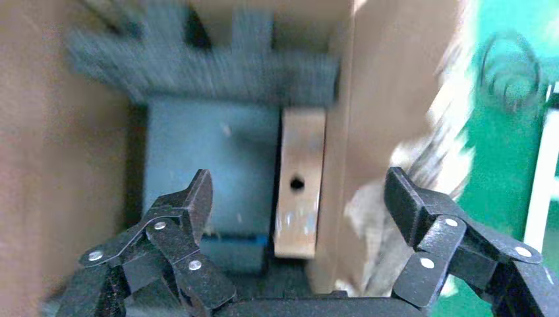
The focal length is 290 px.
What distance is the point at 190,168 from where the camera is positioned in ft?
0.987

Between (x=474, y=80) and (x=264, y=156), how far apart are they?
24.0cm

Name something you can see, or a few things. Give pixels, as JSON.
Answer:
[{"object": "slim cardboard box", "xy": [299, 181]}]

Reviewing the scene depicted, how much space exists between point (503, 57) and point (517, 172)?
0.423 ft

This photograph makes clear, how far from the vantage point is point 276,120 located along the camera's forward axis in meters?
0.298

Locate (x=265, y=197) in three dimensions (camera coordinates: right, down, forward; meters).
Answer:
(-0.017, 0.038, 0.310)

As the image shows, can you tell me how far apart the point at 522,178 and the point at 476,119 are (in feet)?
0.302

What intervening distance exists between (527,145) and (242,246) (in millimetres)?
340

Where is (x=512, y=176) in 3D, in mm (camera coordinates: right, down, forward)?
(265, 17, 327)

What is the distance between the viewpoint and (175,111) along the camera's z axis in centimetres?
29.1

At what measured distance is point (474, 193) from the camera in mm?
327

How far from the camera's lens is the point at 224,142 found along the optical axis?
0.981 feet

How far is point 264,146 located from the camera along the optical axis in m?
0.302

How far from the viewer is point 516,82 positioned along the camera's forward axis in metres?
0.309

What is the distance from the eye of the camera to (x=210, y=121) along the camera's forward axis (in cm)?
29.5
